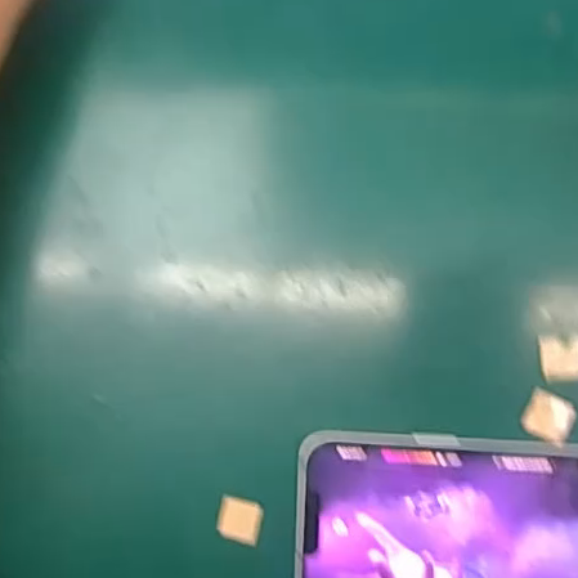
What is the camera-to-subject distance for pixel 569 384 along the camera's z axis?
11.18 inches

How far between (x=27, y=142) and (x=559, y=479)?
0.266m

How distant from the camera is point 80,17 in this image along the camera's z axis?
0.326m

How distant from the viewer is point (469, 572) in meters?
0.280

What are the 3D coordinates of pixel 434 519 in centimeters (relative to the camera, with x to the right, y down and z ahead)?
(5.6, 8.9, 28.3)

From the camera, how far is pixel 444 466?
28.3cm

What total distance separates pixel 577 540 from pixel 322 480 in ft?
0.321

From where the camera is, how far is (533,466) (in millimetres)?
277

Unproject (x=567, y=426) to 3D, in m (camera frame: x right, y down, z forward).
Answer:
(0.107, 0.053, 0.282)

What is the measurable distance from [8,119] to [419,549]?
0.247 m

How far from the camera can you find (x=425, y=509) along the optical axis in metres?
0.283

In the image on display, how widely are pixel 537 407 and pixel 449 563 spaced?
69mm

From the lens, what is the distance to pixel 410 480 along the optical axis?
0.284 m

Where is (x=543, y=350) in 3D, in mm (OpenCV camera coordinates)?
(99, 24, 286)

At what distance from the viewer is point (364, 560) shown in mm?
287

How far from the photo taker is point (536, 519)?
10.88 inches
